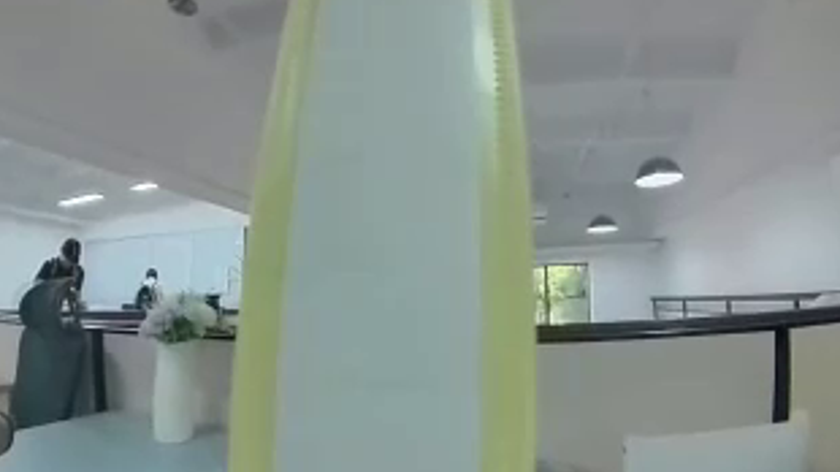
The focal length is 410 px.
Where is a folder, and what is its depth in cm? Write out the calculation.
Position in the image: (375, 250)
Edges: (234, 386), (535, 386)
Size in pixels = 535 − 234 = 301 px
Actual size ≈ 4.7 cm
Distance from the camera = focal length × actual size ÷ size in pixels = 410 × 4.7 ÷ 301 = 6.4 cm
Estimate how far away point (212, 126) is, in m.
3.95
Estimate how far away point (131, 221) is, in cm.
581.7
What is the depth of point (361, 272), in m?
0.06
